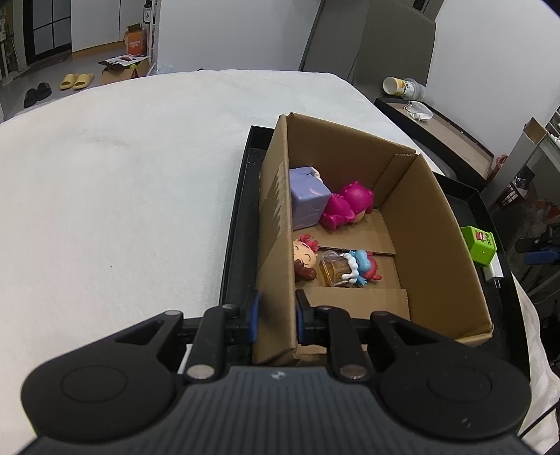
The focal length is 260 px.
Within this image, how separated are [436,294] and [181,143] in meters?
0.319

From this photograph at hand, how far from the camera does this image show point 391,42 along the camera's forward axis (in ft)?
1.896

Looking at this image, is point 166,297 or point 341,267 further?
point 341,267

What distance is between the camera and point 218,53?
1.107m

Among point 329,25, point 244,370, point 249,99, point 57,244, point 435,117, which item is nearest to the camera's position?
point 244,370

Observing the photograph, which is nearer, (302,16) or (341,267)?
(341,267)

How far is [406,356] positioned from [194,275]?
0.566 ft

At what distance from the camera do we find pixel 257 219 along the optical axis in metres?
0.243

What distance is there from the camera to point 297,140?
8.58 inches

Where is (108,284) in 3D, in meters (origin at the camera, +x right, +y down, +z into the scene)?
(-0.136, 0.040, 0.177)

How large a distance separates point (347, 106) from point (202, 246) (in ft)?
1.365

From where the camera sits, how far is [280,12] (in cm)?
101.2

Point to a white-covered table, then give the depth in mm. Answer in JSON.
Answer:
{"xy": [123, 196], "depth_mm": 231}

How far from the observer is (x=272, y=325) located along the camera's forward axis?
0.405 feet

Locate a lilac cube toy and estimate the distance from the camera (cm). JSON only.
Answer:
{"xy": [308, 201], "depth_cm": 21.0}

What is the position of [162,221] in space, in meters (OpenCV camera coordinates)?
(-0.105, -0.013, 0.225)

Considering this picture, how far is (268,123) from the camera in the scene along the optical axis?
360 mm

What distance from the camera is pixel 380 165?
0.777 feet

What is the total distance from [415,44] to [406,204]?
0.790m
